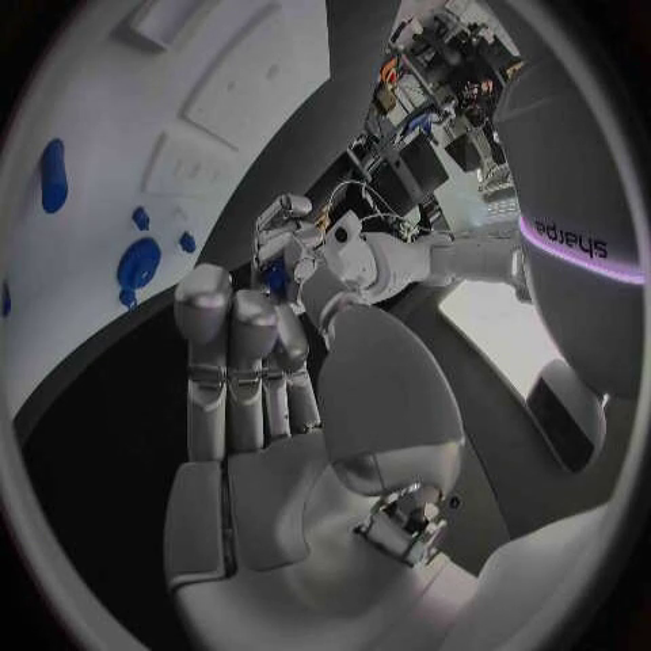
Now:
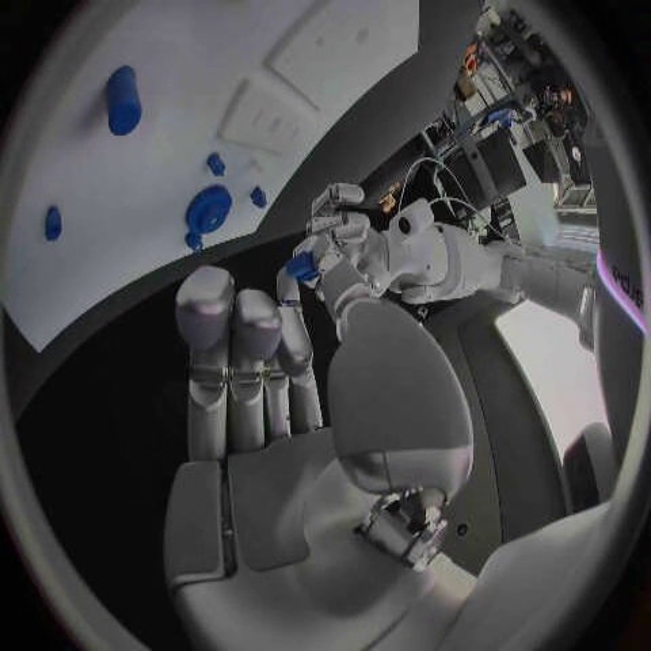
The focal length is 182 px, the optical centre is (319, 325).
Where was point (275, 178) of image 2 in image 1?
[202, 222]
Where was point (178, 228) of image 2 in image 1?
[111, 288]
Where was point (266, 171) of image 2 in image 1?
[192, 217]
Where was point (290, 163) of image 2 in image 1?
[215, 205]
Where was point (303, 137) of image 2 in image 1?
[224, 178]
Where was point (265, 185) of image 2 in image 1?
[192, 230]
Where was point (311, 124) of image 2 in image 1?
[231, 164]
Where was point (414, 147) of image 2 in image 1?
[340, 166]
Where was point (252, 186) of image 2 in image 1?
[180, 233]
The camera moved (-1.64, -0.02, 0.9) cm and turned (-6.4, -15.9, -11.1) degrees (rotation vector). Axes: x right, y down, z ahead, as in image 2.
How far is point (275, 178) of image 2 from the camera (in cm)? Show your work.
In image 1: (202, 222)
Lens distortion: too large to triangulate
Depth ≈ 24.8 cm
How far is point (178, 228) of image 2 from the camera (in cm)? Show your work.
In image 1: (111, 288)
Lens distortion: too large to triangulate
Depth ≈ 17.1 cm
